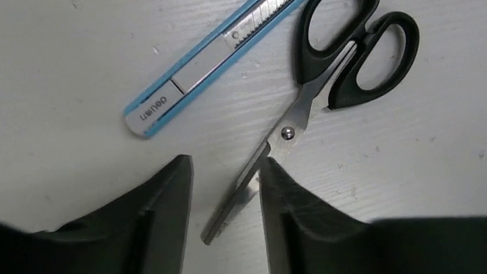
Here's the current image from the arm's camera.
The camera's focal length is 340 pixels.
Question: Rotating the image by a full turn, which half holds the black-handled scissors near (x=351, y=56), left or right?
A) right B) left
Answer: A)

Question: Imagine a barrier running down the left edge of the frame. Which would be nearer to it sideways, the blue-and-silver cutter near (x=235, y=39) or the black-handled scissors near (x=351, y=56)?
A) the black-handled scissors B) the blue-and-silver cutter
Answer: B)

